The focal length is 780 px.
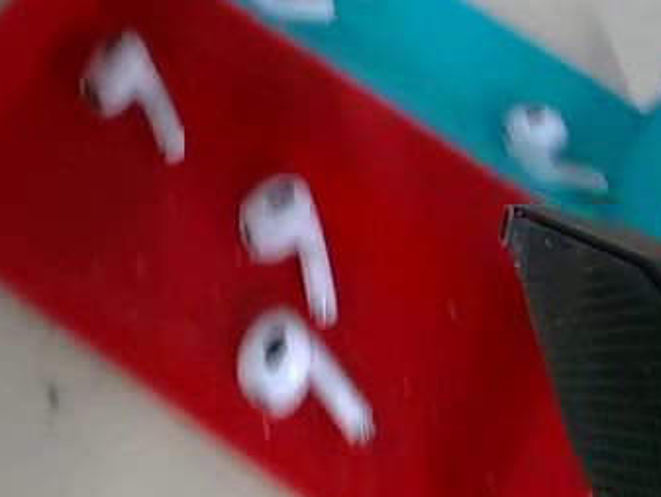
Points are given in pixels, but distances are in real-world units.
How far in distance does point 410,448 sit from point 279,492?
0.037m

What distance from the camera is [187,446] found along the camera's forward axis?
0.646ft

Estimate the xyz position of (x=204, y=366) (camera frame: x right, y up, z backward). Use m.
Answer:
(-0.033, -0.030, -0.202)

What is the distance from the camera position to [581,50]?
0.308m

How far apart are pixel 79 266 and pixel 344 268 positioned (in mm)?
75

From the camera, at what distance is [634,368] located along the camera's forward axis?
3.17 inches

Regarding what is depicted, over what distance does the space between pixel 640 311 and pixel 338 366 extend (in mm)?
141

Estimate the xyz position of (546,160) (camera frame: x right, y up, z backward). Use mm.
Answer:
(71, 30, -270)

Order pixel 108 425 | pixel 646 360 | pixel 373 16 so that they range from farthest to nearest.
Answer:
1. pixel 373 16
2. pixel 108 425
3. pixel 646 360

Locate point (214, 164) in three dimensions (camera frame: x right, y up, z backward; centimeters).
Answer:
(-3.4, 2.5, -22.6)

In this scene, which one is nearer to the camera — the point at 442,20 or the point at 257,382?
the point at 257,382

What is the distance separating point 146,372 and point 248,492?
3.9 cm

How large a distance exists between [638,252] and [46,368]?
0.146 metres

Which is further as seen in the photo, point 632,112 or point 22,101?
point 632,112

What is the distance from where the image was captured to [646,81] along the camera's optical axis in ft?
1.029

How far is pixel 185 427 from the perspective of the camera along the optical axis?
0.198 m

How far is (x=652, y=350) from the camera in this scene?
77 millimetres

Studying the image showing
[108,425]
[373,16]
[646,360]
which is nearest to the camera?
[646,360]

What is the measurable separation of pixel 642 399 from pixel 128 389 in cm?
14.1

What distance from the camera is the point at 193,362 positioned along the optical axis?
201mm

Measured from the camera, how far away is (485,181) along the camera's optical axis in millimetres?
226

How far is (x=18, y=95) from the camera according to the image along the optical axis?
21.1 centimetres

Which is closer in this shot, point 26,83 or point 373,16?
point 26,83
